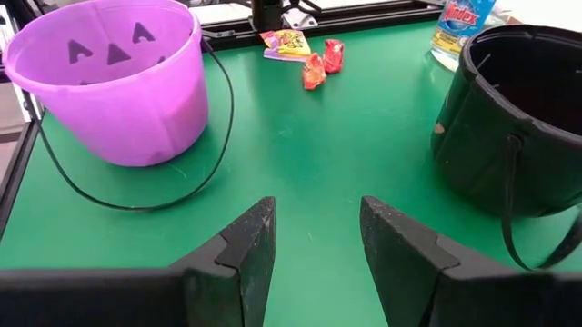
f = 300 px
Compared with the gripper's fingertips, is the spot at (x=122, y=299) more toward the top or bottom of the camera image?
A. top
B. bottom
B
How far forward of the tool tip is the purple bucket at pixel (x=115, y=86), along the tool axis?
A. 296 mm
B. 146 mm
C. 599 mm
B
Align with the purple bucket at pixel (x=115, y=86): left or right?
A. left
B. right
A
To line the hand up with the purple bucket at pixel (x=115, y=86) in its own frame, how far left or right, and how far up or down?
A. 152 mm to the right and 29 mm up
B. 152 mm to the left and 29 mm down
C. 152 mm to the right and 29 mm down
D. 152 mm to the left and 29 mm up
D
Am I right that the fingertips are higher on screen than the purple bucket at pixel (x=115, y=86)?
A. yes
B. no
B
